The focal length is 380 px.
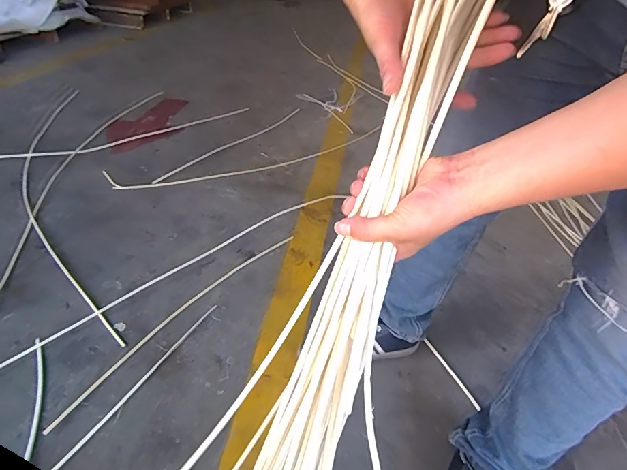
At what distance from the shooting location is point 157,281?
3.139ft

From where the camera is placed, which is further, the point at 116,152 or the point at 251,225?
the point at 116,152

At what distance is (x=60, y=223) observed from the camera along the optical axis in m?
1.114

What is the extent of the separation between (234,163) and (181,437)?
102.9 centimetres

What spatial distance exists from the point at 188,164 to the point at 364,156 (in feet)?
2.317

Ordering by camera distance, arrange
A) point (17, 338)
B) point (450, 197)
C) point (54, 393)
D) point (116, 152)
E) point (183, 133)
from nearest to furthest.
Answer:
point (450, 197) → point (54, 393) → point (17, 338) → point (116, 152) → point (183, 133)

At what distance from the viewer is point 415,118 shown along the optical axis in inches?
14.21

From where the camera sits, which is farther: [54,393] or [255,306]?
[255,306]

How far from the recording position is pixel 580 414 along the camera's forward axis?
1.612ft

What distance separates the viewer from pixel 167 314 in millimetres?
889

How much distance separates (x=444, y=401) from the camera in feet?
2.520

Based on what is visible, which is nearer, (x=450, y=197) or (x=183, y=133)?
(x=450, y=197)

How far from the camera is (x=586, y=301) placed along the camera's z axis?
1.465 ft

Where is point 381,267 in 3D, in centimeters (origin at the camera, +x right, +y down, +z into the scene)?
(6.6, 3.2, 37.3)

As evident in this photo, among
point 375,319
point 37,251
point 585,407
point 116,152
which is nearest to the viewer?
point 375,319

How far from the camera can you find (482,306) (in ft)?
3.283

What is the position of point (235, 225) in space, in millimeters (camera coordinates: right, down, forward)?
(-238, -28, 1162)

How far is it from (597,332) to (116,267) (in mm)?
1012

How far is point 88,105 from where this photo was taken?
183.5 cm

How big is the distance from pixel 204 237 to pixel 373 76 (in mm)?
1917

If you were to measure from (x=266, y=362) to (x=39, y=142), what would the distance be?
59.16 inches

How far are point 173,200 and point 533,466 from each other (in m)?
1.148

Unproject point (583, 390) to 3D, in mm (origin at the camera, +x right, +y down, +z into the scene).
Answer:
(340, 197, 482)
